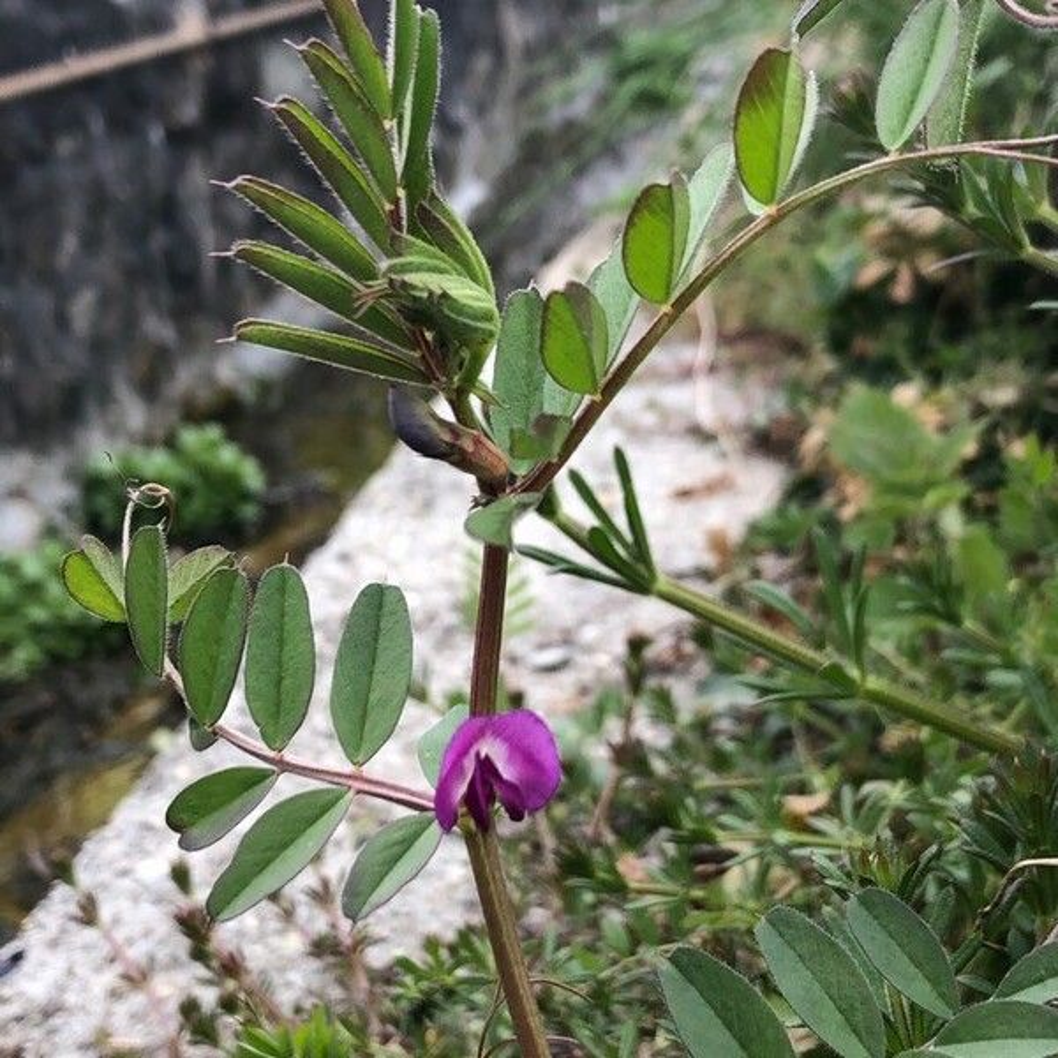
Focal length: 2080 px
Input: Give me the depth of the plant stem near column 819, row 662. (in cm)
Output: Roughly 26 centimetres.
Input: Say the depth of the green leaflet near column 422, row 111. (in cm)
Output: It's 21 centimetres away.
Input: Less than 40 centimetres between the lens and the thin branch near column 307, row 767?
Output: yes
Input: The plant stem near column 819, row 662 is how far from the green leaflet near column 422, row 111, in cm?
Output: Best guess: 9 centimetres.
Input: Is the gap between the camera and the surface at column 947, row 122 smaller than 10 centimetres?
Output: no
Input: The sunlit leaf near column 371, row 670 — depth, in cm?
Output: Approximately 22 centimetres.
